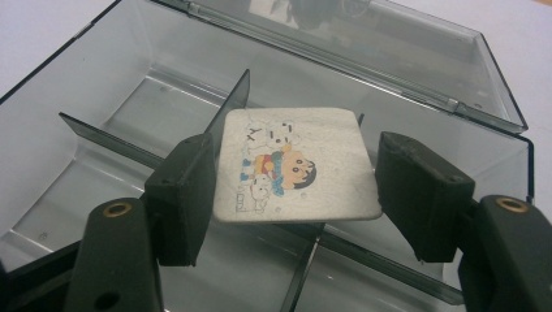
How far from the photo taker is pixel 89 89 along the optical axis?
0.126m

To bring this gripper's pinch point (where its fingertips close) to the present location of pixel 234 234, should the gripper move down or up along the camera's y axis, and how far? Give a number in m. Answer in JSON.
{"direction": "down", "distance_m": 0.028}

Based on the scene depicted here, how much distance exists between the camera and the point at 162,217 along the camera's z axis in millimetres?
68

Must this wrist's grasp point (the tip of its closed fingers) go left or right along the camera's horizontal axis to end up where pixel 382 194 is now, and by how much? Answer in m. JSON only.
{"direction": "right", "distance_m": 0.025}

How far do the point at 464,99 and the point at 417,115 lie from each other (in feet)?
0.252

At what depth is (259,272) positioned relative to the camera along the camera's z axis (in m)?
0.119

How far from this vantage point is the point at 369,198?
8.9 centimetres

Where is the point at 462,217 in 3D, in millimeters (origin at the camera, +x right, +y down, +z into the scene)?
(45, 15, 68)

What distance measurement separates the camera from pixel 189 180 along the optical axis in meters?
0.072

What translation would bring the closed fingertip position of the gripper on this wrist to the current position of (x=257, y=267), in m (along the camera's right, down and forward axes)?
(-0.017, 0.041, 0.007)

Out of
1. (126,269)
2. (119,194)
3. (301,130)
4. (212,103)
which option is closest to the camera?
(126,269)

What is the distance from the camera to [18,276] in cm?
5.5

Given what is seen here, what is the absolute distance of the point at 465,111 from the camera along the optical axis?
0.368ft

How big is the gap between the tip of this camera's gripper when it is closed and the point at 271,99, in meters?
0.055

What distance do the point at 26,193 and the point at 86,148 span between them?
0.095 feet

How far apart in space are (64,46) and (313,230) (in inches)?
4.68

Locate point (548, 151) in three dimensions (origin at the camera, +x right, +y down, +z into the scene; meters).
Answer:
(0.156, -0.002, 0.161)

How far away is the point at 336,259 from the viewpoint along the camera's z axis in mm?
123

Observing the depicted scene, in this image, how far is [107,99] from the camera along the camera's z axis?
0.139 metres

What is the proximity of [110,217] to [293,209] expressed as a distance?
49mm

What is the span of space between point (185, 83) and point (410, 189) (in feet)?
0.425

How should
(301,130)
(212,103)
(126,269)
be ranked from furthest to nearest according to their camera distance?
(212,103)
(301,130)
(126,269)

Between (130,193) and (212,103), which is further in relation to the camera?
(212,103)

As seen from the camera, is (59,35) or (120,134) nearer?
(120,134)

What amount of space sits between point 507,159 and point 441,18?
142mm

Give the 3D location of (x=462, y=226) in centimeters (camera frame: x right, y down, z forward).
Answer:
(4.5, 1.7, 6.8)

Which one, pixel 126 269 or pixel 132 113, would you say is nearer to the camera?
pixel 126 269
